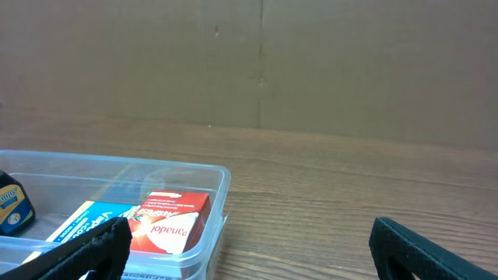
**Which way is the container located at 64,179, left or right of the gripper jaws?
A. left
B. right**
A

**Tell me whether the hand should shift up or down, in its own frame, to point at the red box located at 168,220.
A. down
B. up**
A

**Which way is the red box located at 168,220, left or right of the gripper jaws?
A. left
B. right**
A

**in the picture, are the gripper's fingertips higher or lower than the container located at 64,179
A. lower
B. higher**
A

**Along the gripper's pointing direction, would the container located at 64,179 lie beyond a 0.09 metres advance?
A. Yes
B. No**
A

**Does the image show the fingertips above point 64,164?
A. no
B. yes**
A

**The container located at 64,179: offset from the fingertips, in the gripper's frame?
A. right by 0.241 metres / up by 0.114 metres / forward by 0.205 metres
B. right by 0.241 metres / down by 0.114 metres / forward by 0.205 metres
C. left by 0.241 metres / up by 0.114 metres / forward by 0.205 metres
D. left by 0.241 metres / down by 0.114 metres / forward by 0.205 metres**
D

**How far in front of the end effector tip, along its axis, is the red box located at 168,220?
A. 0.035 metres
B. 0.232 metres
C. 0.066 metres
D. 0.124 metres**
D

